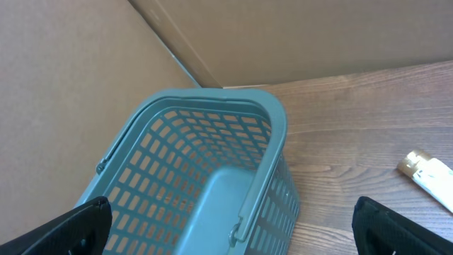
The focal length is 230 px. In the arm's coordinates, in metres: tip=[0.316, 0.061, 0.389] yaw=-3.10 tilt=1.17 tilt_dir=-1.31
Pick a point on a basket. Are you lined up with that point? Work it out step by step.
Basket: pixel (275, 134)
Spot straight below the gripper: below the image
Offset right in the image ~ 0.001 m
Offset up in the image ~ 0.115 m
Image right, in the arm's axes = (cos(yaw), sin(yaw)) = (cos(-3.10), sin(-3.10)) = (-0.999, -0.042)
Image up, in the arm's axes = (-sin(yaw), cos(yaw)) = (0.042, -0.999)
Move = offset right * image right + offset up * image up = 0.001 * (-0.999, -0.042) + 0.115 * (0.042, -0.999) = (0.004, -0.115) m
Target = tip + move = (0.316, 0.061) + (0.004, -0.115) = (0.320, -0.054) m
Length of the move = sqrt(0.004**2 + (-0.115)**2) = 0.115 m
Lined up (within 0.02 m)? 0.115 >= 0.02, so no
